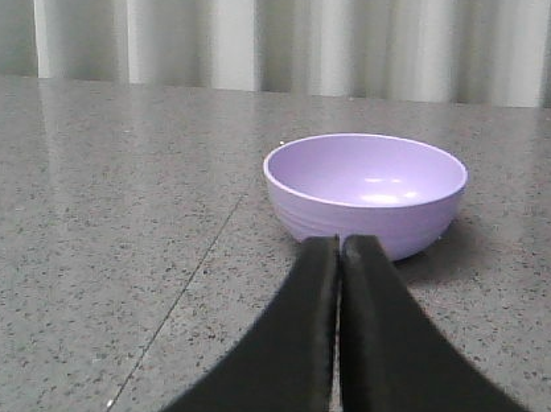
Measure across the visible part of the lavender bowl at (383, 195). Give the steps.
Actual size ~ 12.5 cm
Opposite edges: (264, 172), (456, 210)
Apparent size = sqrt((456 - 264)**2 + (210 - 172)**2) = 196 px
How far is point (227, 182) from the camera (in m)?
0.542
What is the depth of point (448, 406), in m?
0.068
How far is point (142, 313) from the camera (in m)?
0.360
